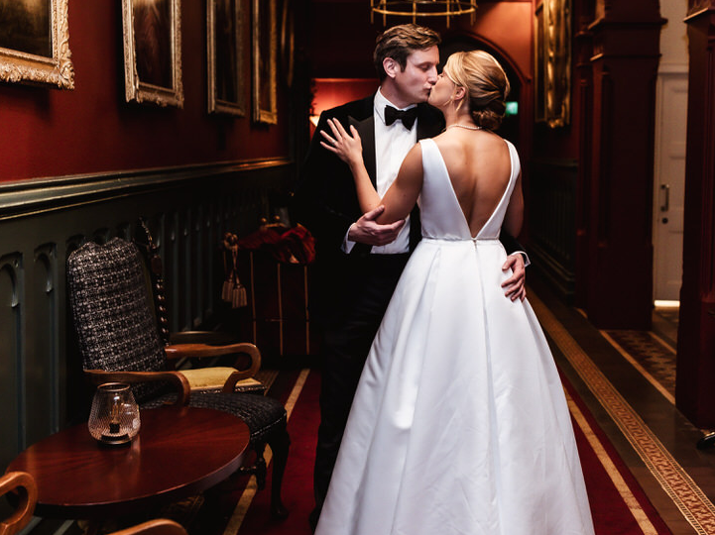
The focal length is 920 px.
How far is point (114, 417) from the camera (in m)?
2.621
